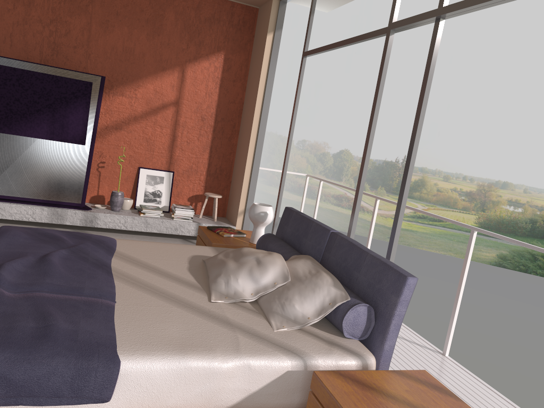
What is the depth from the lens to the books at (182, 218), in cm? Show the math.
Opposite edges: (171, 216), (192, 218)
True size across the view ≈ 27.6 cm
Apparent size = √((192 - 171)² + (218 - 216)²) = 21 px
Focal length ≈ 470 px
Distance = focal length × true size / apparent size = 470 × 27.6 / 21 = 617.7 cm
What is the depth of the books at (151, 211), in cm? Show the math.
Opposite edges: (140, 211), (162, 212)
True size across the view ≈ 27.7 cm
Apparent size = √((162 - 140)² + (212 - 211)²) = 22 px
Distance = focal length × true size / apparent size = 470 × 27.7 / 22 = 591.8 cm
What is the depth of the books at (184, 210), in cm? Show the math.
Opposite edges: (171, 208), (194, 211)
True size across the view ≈ 30.0 cm
Apparent size = √((194 - 171)² + (211 - 208)²) = 23 px
Distance = focal length × true size / apparent size = 470 × 30.0 / 23 = 613.0 cm
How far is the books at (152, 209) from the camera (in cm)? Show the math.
Opposite edges: (139, 208), (162, 211)
True size across the view ≈ 28.7 cm
Apparent size = √((162 - 139)² + (211 - 208)²) = 23 px
Distance = focal length × true size / apparent size = 470 × 28.7 / 23 = 586.5 cm
